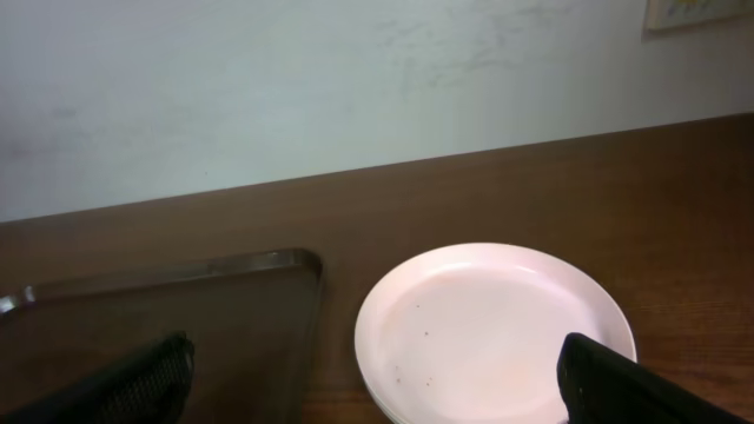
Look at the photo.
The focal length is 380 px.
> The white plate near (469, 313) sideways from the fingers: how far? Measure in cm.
7.8 to the right
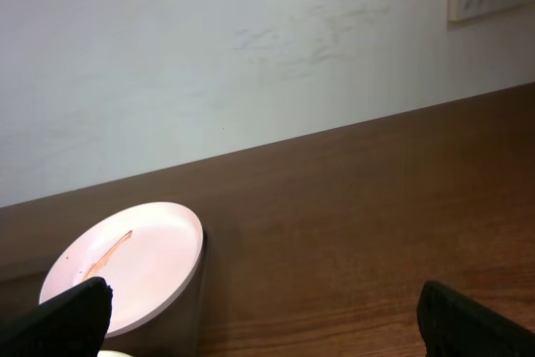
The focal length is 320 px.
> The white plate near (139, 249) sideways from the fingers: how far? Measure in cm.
15.9 to the left
